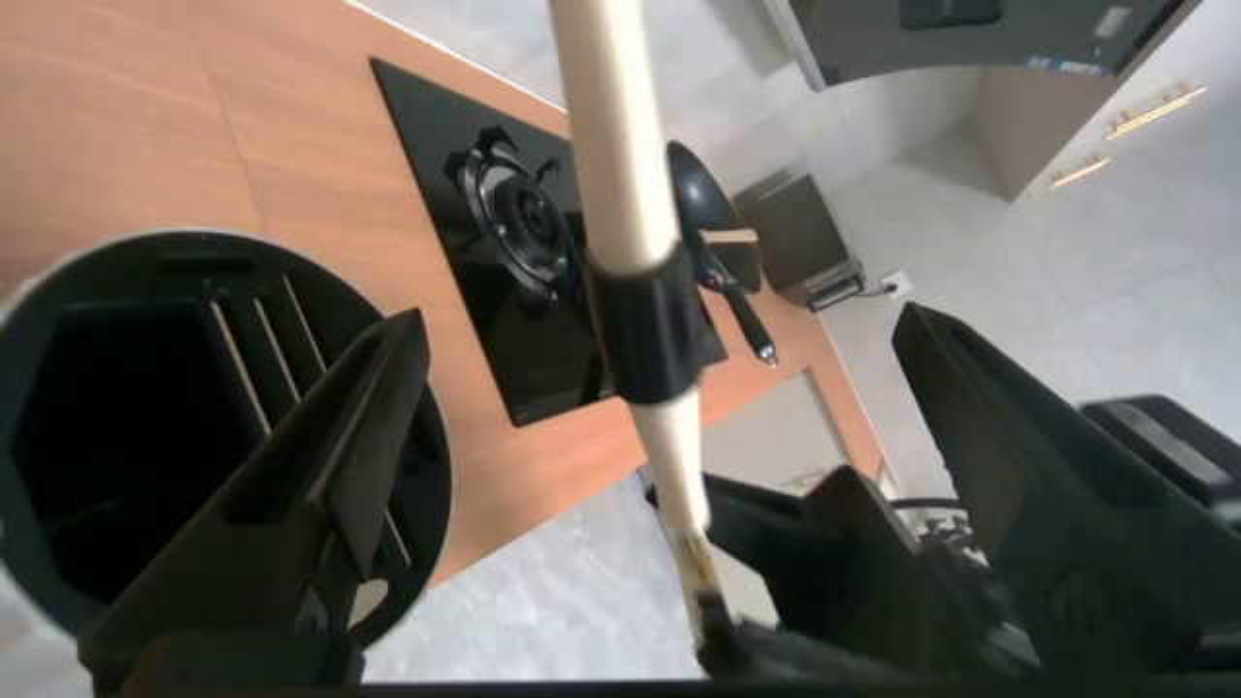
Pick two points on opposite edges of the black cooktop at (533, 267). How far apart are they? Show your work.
True span ≈ 41.0 cm
Edge pixels: (467, 97), (586, 402)
Span in pixels = √((586 − 467)² + (402 − 97)²) = 327 px
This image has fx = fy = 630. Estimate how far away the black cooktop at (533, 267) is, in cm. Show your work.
Depth = focal length × true span ÷ span in pixels = 630 × 41.0 ÷ 327 = 79.0 cm
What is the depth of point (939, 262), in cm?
220.5
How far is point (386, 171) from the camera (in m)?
0.596
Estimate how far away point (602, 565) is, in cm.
202.3
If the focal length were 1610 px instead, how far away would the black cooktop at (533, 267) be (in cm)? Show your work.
Depth = focal length × true span ÷ span in pixels = 1610 × 41.0 ÷ 327 = 201.9 cm
